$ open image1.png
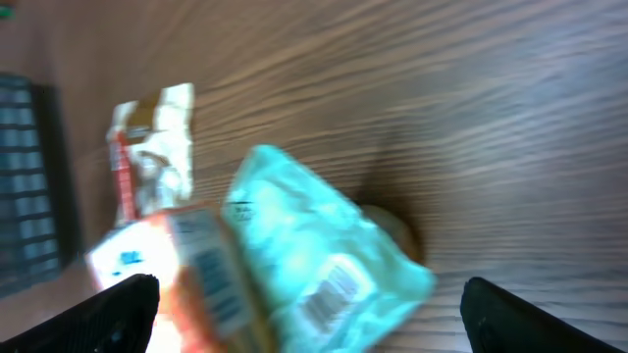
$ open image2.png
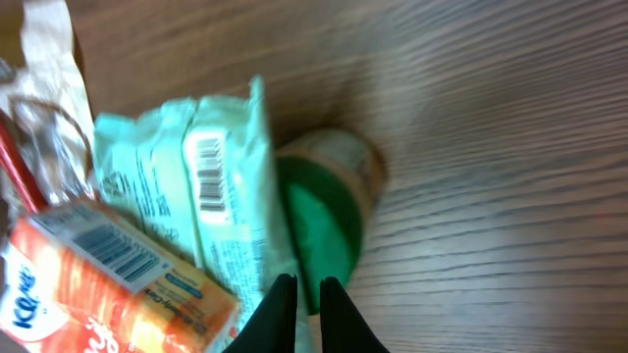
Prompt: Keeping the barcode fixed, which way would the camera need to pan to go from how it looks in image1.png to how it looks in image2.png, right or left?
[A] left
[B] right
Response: B

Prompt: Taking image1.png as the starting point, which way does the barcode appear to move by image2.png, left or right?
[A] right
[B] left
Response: B

